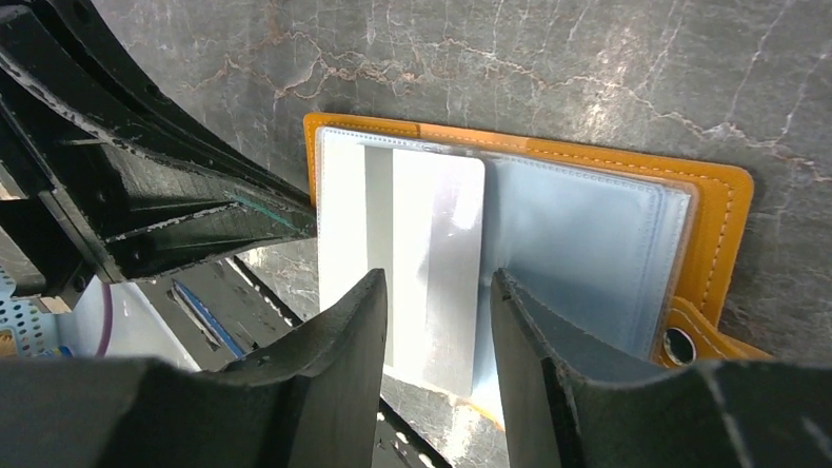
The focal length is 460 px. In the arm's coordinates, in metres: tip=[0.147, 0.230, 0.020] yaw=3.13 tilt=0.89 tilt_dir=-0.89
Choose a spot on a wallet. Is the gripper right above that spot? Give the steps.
Wallet: at (724, 182)
Going straight down, the gripper lands at: (451, 272)
Gap right in the image ≈ 0.075 m
Gap up in the image ≈ 0.037 m
Image right, in the arm's axes = (cos(yaw), sin(yaw)) = (cos(3.13), sin(3.13)) = (-1.000, 0.012)
Image up, in the arm's axes = (-sin(yaw), cos(yaw)) = (-0.012, -1.000)
Move = gap right × image right + gap up × image up = 0.075 × (-1.000, 0.012) + 0.037 × (-0.012, -1.000) = (-0.075, -0.036) m
Target = tip + move = (0.147, 0.230) + (-0.075, -0.036) = (0.072, 0.194) m
Length of the move = √((-0.075)² + (-0.036)²) = 0.083 m
Lined up (within 0.02 m)? 0.083 ≥ 0.02, so no
